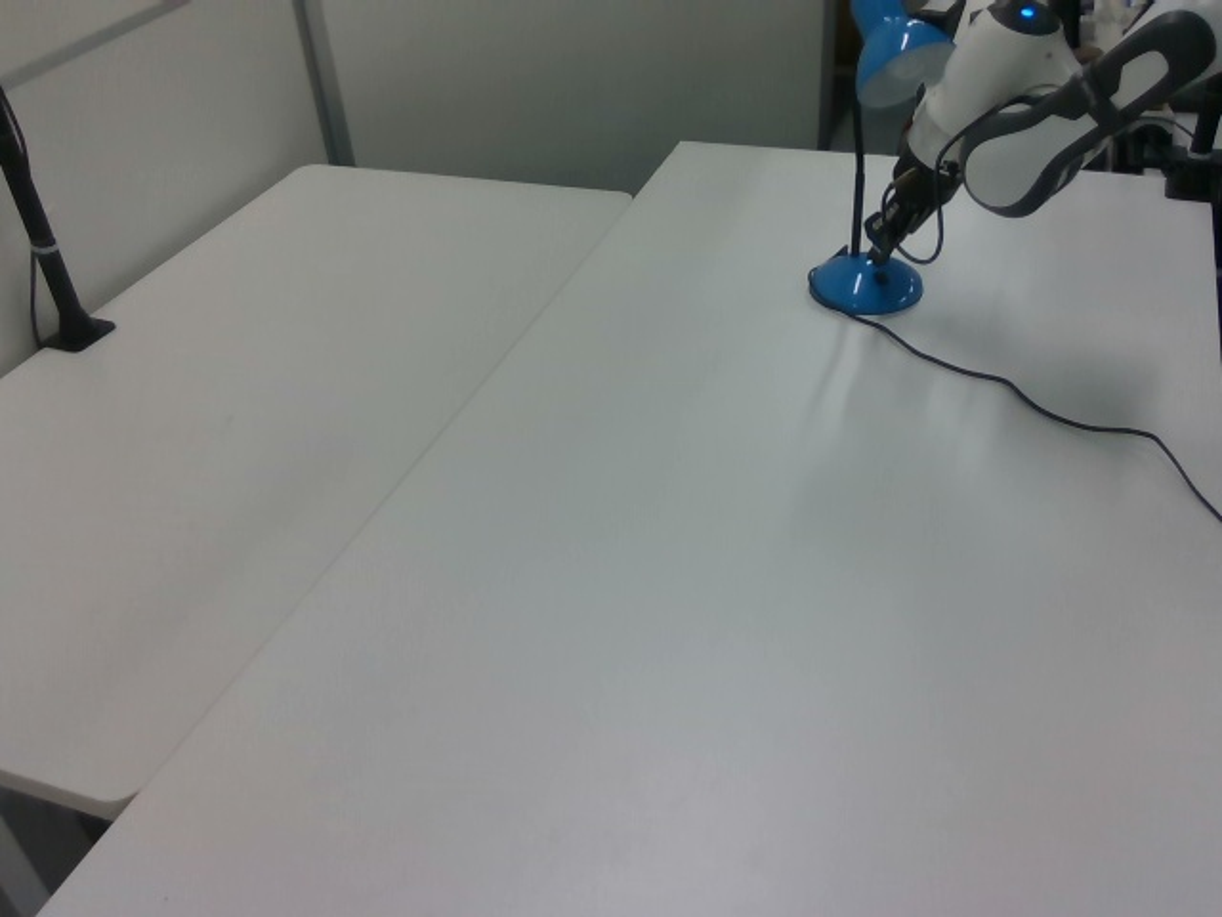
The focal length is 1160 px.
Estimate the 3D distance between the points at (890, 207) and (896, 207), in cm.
0.7
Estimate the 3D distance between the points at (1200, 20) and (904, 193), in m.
0.384
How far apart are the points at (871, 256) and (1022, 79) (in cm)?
31.2
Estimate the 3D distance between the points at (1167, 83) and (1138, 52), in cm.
3.5
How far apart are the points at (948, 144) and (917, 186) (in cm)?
7.1
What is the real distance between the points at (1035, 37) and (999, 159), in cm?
12.9
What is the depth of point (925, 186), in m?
1.278
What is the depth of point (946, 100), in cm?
119.9
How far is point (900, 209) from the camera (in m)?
1.313
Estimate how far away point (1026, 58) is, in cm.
112.4
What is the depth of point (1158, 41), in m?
0.971
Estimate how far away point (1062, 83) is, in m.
1.129
